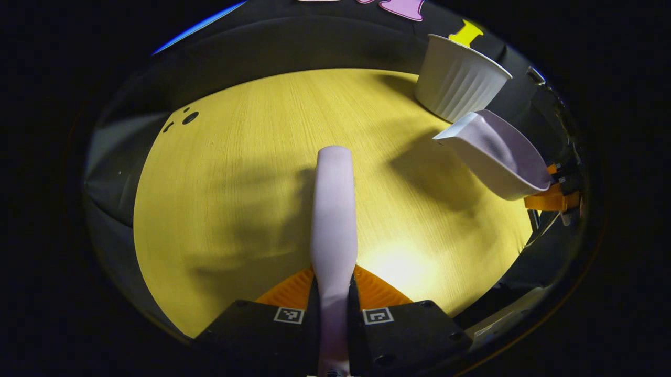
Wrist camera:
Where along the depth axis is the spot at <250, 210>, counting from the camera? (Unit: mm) ~170 millimetres
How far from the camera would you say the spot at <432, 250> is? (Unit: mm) ~164 millimetres
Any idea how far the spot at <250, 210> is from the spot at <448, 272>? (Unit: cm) ~25.5 centimetres
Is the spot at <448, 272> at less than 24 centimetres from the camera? Yes
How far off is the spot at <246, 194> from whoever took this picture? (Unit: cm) ~17.7 centimetres
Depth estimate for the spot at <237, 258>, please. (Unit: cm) ~14.7 centimetres
